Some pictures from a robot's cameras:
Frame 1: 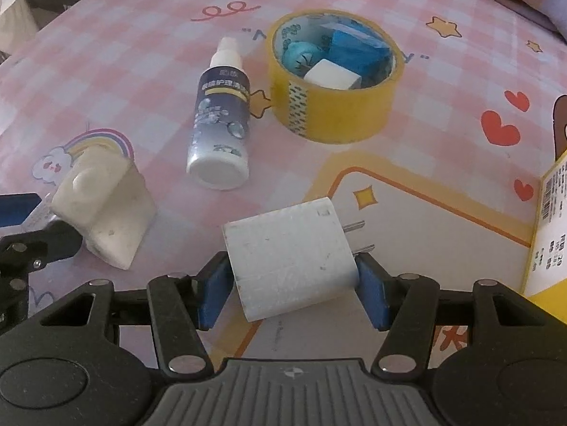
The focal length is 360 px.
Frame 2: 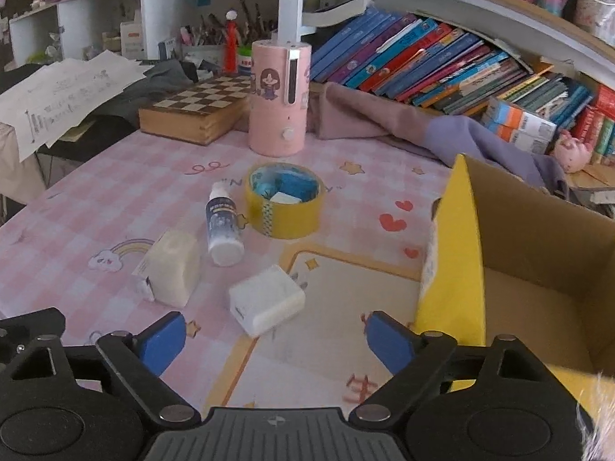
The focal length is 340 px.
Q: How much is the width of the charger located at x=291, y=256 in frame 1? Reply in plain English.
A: I'd say 4.4 cm.
